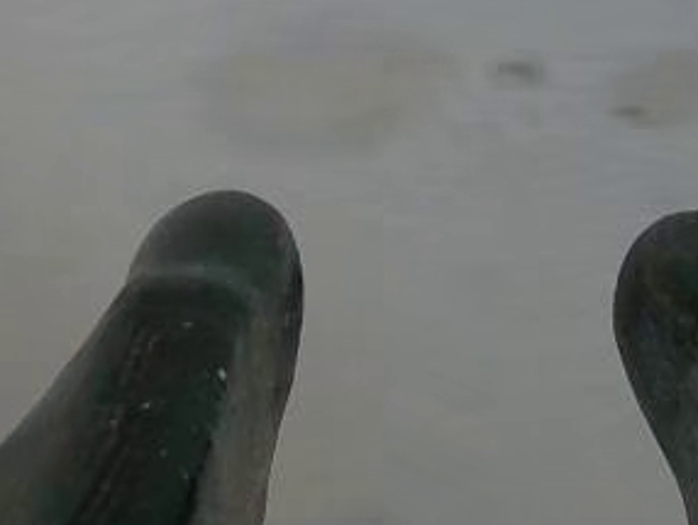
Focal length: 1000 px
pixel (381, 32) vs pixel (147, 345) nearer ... pixel (147, 345)
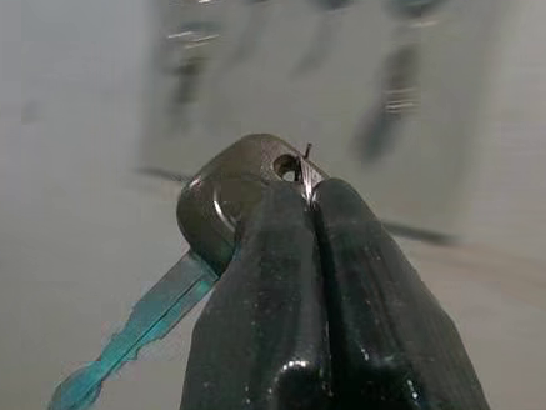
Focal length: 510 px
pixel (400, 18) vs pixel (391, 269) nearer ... pixel (391, 269)
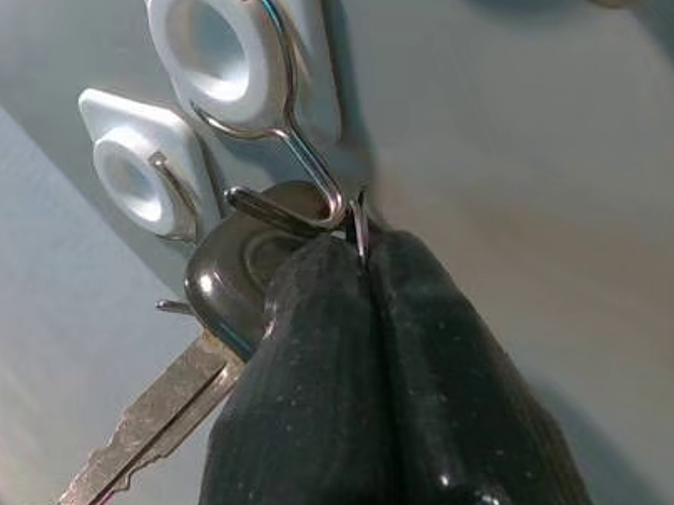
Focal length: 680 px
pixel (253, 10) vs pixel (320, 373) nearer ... pixel (320, 373)
